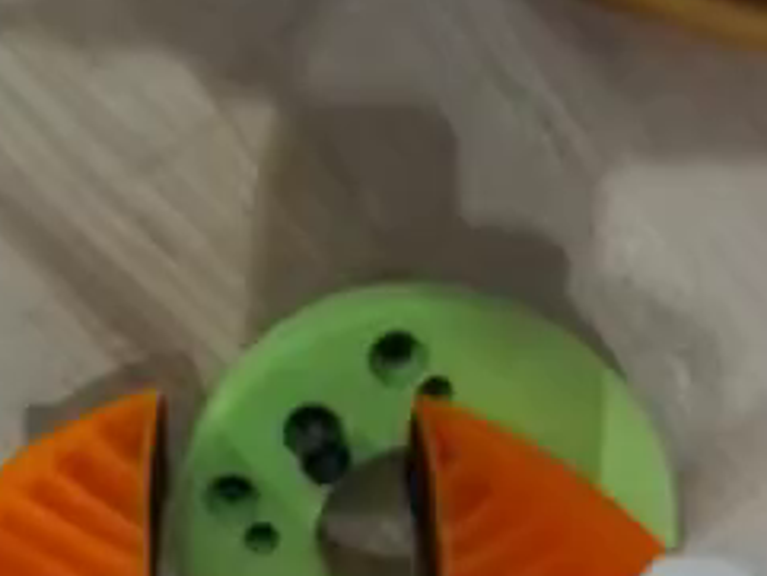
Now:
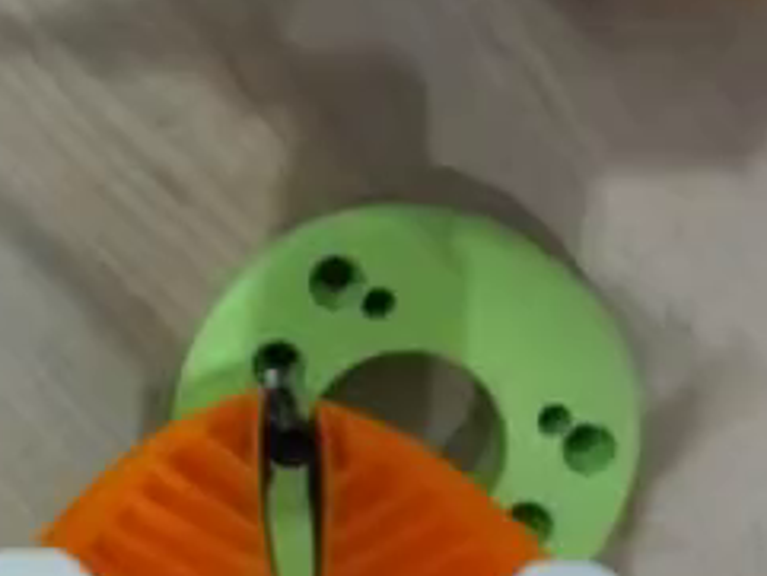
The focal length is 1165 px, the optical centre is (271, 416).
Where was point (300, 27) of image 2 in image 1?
[295, 64]
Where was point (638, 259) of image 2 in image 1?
[660, 314]
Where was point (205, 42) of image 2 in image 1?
[192, 80]
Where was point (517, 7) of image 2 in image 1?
[530, 44]
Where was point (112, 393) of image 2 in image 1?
hidden
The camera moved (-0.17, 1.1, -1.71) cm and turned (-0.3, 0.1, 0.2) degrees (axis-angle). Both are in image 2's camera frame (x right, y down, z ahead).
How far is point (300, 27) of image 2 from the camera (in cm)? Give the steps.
Same point in image 1: (295, 64)
Lens distortion: small
Without the rotation = (295, 64) rotated by (0.3, -0.1, -0.2) degrees = (292, 57)
Shift in y = 57 - 27 = 30 px
Pixels from centre = 57 - 416 = -359 px
Depth = (focal length * move down - pixels from centre * move ahead) / shift = (1165 * 1.1 - (-359) * (-1.71)) / 30 = (1281.5 - 613.89) / 30 = 667.61 / 30 = 22.3 cm
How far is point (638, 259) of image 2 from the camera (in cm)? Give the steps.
Same point in image 1: (660, 314)
Lens distortion: small
Without the rotation = (660, 314) rotated by (0.3, -0.1, -0.2) degrees = (658, 307)
Shift in y = 307 - 259 = 48 px
Pixels from centre = 307 - 416 = -109 px
Depth = (focal length * move down - pixels from centre * move ahead) / shift = (1165 * 1.1 - (-109) * (-1.71)) / 48 = (1281.5 - 186.39) / 48 = 1095.11 / 48 = 22.8 cm
